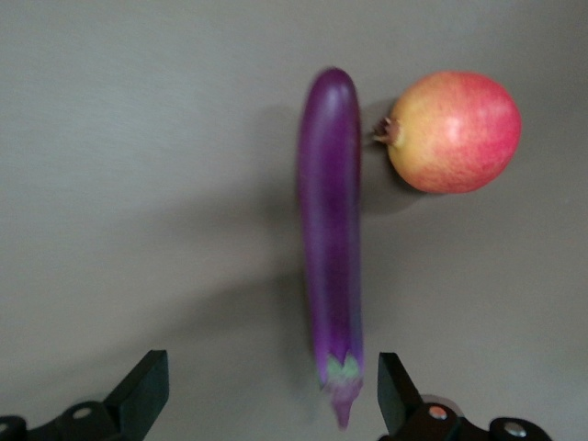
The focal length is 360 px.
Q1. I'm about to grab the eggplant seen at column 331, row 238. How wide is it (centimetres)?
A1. It measures about 3.7 centimetres.

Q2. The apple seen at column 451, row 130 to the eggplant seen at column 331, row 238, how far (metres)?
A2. Around 0.094 metres, point to point.

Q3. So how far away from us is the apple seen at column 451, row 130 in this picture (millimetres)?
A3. Depth: 204 millimetres.

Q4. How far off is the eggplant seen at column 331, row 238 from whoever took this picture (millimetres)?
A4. Roughly 224 millimetres from the viewpoint.

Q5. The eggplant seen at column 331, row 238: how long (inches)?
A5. Estimated 9.0 inches.

